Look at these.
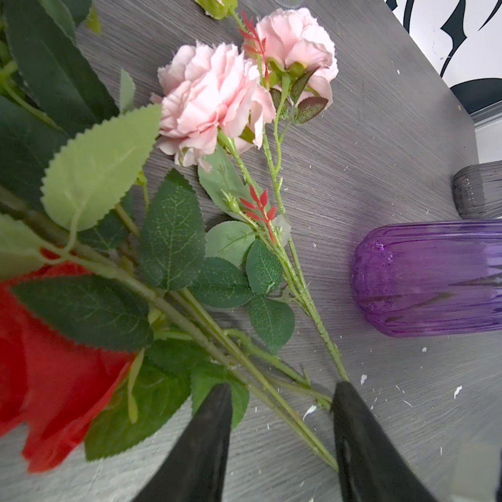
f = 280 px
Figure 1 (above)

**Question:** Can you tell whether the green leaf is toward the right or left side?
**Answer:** Left.

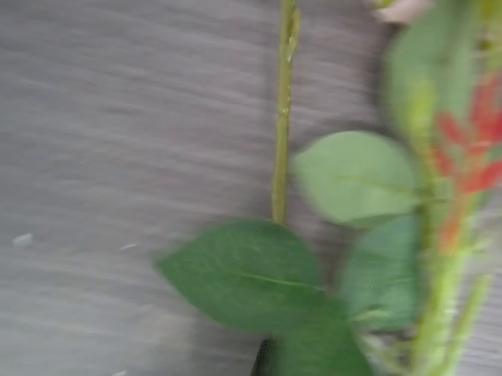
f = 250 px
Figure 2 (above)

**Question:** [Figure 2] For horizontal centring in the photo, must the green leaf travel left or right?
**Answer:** Left.

